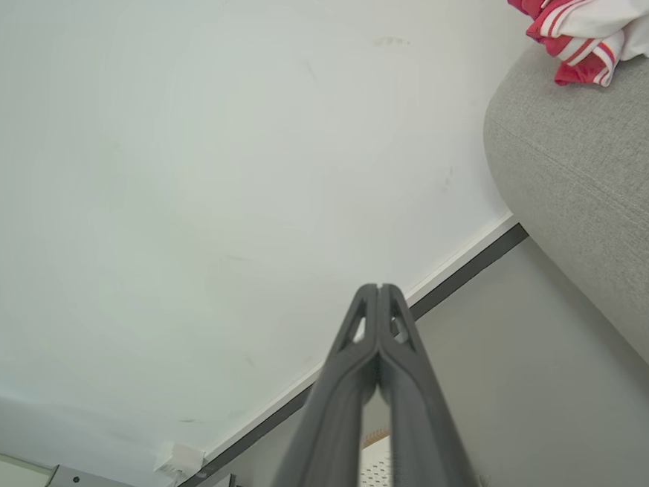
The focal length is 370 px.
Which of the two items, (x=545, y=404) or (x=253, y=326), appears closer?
(x=545, y=404)

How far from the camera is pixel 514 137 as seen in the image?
0.34m

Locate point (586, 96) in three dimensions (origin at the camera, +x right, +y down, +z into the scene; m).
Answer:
(0.202, -0.116, 0.260)

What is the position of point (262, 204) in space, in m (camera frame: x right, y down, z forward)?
(-0.102, -0.064, 0.639)

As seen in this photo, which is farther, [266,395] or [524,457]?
[266,395]

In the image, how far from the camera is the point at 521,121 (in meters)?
0.33

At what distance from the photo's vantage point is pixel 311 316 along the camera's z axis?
2.519ft

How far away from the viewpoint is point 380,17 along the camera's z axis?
0.50 m

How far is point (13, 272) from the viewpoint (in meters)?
0.70

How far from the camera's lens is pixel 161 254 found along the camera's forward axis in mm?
687

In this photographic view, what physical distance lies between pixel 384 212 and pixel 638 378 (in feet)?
1.47

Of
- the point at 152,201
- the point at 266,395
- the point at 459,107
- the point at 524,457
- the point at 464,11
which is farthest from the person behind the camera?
the point at 266,395

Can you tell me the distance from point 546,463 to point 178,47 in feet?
2.40

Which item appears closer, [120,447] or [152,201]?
[152,201]

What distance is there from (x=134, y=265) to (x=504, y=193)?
625 millimetres

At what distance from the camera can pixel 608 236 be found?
8.68 inches

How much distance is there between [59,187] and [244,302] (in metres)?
0.34

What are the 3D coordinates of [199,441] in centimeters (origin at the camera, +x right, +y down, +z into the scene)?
(-33.3, 52.8, 98.4)

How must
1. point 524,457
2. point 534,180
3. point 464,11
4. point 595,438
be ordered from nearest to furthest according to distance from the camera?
point 534,180 → point 595,438 → point 524,457 → point 464,11

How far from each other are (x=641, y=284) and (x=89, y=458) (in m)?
1.28

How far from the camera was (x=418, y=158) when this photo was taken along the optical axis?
59.6 cm

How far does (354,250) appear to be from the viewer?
68.5 centimetres

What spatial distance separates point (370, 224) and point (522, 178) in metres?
0.34
